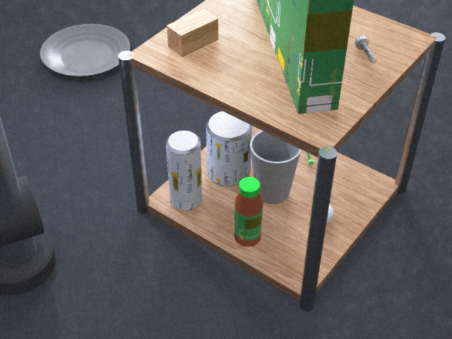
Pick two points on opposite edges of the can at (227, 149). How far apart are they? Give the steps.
Actual size ≈ 7.0 cm
Opposite edges: (207, 149), (250, 149)
Size in the image = 250 - 207 = 43 px
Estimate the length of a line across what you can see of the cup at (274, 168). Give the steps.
Actual size ≈ 6.9 cm
Opposite edges: (252, 163), (294, 174)
Size in the image = sqrt((294 - 252)^2 + (174 - 163)^2) = 43 px
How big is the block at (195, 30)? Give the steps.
Actual size ≈ 7.4 cm
Opposite edges: (168, 43), (218, 21)
Size in the image = sqrt((218 - 168)^2 + (43 - 21)^2) = 55 px
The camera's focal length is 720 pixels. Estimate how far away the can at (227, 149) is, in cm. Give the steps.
Depth = focal length * actual size / size in the image = 720 * 7.0 / 43 = 117.2 cm
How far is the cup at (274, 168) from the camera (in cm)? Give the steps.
Depth = focal length * actual size / size in the image = 720 * 6.9 / 43 = 115.5 cm
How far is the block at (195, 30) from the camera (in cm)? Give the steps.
Depth = focal length * actual size / size in the image = 720 * 7.4 / 55 = 96.9 cm
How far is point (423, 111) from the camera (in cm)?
109.6
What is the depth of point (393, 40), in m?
1.007
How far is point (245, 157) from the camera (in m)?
1.175
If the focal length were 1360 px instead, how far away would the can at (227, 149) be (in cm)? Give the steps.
Depth = focal length * actual size / size in the image = 1360 * 7.0 / 43 = 221.4 cm
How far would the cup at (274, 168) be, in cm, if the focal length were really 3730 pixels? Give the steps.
Depth = focal length * actual size / size in the image = 3730 * 6.9 / 43 = 598.5 cm
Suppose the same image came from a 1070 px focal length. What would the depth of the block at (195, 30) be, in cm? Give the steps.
Depth = focal length * actual size / size in the image = 1070 * 7.4 / 55 = 144.0 cm
